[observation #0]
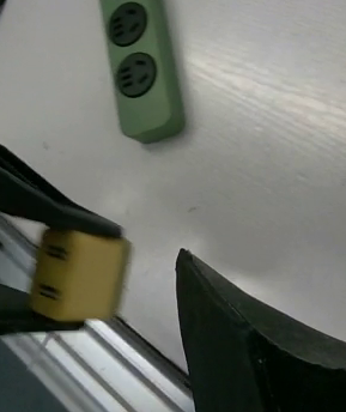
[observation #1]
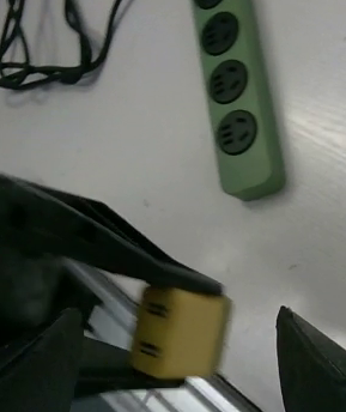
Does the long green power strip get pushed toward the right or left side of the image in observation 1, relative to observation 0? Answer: right
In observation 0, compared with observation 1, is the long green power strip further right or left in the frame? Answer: left
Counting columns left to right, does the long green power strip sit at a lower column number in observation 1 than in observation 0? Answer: no
